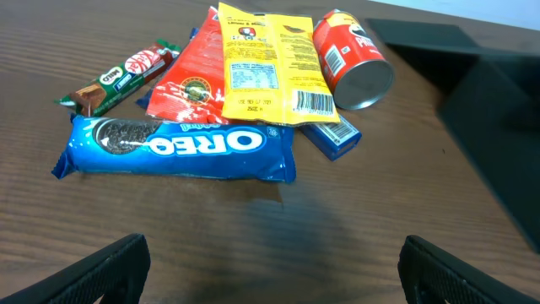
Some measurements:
(1) In normalised coordinates running from -1 at the right edge to +1 at the left edge, is the red packet at (188, 95)'s horizontal coordinate positive or negative?
Solution: positive
(2) If a loop walks image rows from top to bottom, which of the red packet at (188, 95) or the Oreo pack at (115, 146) does it hit last?
Solution: the Oreo pack
(3) From the camera's view, to sweep the Oreo pack away from the gripper, do you sweep to the right?
Solution: no
(4) If the arm must grab whichever item is horizontally nearer the right edge of the image, which does it take, the Oreo pack or the yellow packet at (278, 93)?
Solution: the yellow packet
(5) Pulling the KitKat bar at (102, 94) to centre it in the picture: is the trailing edge its right or left side?
Solution: left
(6) To swap the places of the red packet at (188, 95) and the KitKat bar, which way in the image must the KitKat bar move, left or right?
Solution: right
